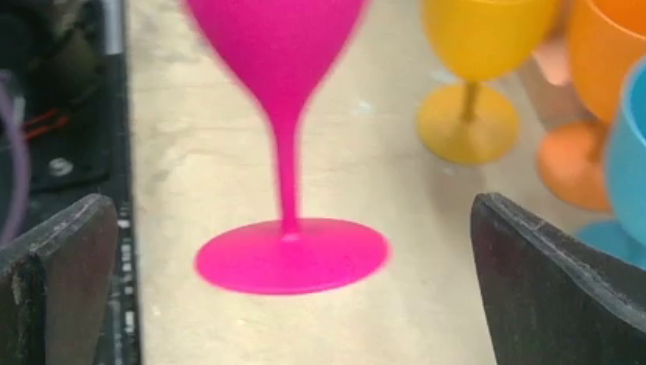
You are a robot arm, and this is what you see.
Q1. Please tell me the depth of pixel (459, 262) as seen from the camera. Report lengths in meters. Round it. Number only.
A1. 0.45

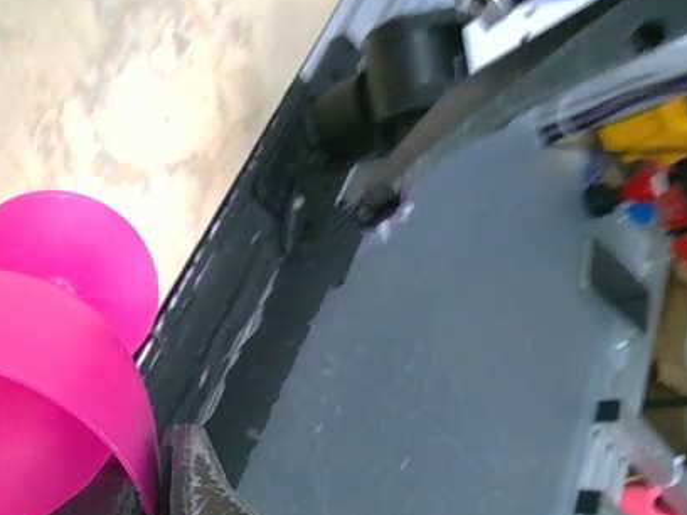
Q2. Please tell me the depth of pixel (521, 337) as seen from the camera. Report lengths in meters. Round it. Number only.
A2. 0.78

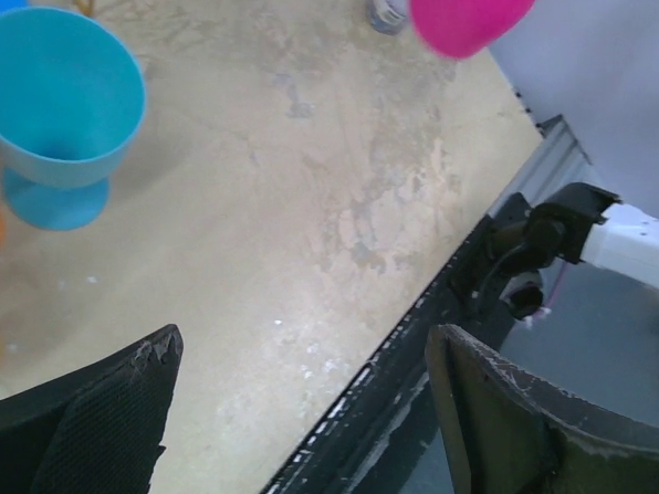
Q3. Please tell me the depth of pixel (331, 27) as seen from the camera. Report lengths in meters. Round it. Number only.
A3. 0.56

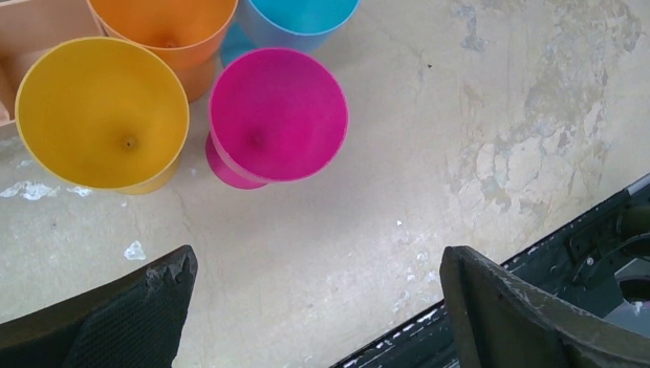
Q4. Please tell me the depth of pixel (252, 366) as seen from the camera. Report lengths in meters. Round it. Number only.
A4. 0.42

